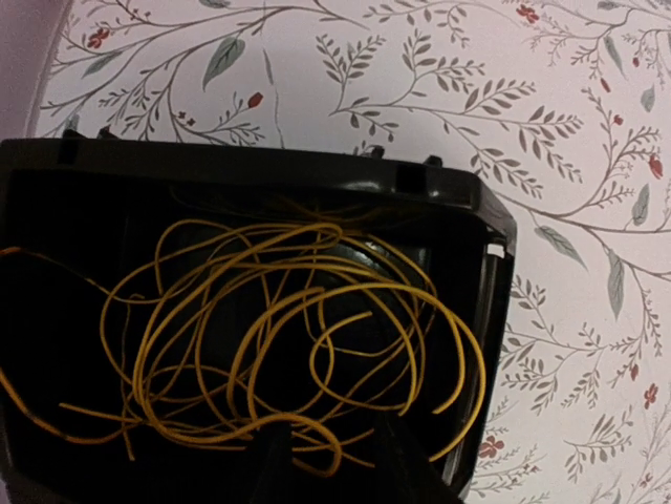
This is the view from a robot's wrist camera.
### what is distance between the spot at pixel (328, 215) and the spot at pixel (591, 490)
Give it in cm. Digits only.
24.5

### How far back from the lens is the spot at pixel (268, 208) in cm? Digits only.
11.2

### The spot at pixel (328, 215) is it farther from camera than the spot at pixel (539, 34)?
nope

